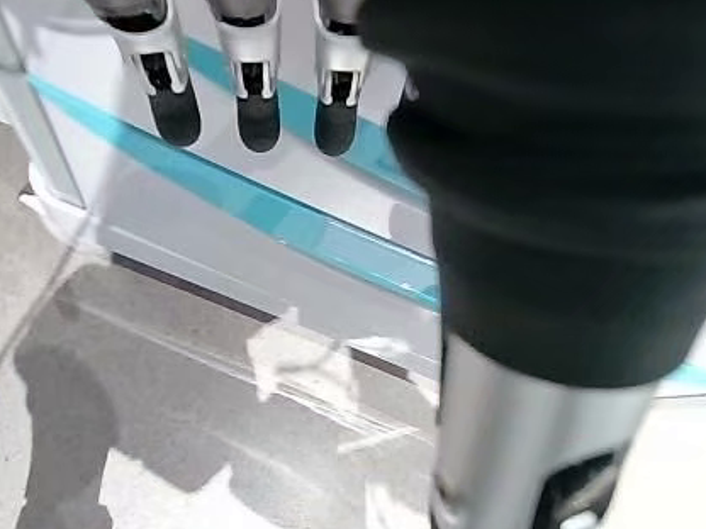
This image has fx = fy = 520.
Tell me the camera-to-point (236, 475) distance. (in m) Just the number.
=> 0.627
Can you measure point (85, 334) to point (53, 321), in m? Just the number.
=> 0.041
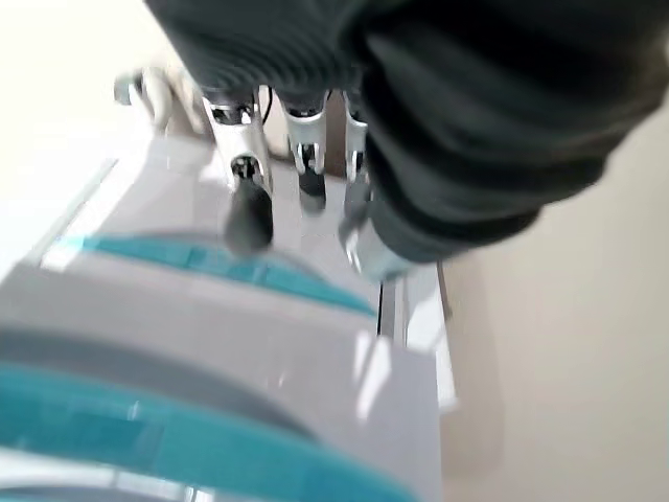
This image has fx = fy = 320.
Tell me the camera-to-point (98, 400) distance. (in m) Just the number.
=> 0.151
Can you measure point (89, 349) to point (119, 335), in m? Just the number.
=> 0.014
